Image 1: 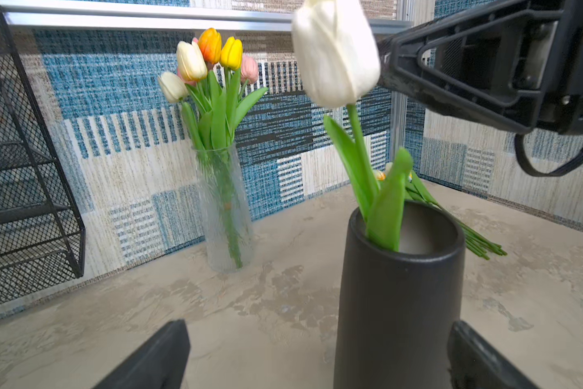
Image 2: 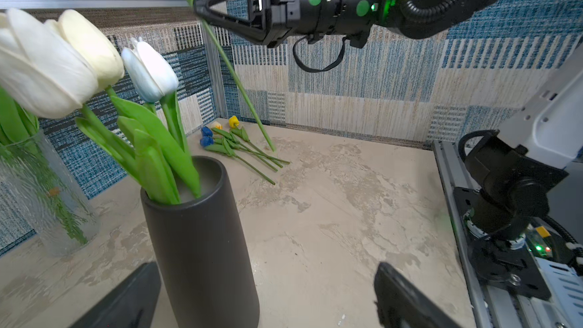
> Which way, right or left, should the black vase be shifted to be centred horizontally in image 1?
Left.
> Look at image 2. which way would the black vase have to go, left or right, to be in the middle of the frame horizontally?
Right.
